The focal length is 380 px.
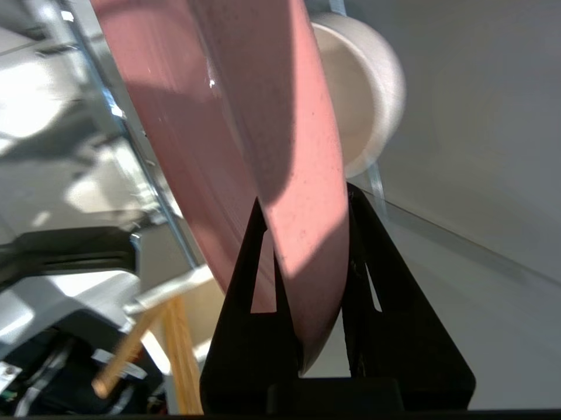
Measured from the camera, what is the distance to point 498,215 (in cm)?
36.7

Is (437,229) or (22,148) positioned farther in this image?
(22,148)

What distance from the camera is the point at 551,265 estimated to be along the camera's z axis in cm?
33.3

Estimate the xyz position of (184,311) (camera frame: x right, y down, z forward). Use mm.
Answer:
(-87, 91, 339)

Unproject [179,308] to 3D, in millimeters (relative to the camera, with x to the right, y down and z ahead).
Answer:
(-91, 87, 338)

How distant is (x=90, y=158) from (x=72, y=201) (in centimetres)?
10.0

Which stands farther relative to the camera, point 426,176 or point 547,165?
point 426,176

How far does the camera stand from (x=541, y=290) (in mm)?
359

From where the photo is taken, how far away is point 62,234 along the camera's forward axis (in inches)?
31.36

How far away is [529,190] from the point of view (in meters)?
0.32

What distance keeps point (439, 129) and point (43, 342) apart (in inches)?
26.87

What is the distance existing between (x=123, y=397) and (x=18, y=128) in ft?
1.80

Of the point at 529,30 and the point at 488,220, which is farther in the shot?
the point at 488,220

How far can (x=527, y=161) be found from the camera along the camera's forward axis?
0.31 metres

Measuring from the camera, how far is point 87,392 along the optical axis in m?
0.70

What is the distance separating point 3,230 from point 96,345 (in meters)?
0.33

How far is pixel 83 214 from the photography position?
0.80 m

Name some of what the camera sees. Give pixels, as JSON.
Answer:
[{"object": "pale-pink plate", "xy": [231, 115]}]
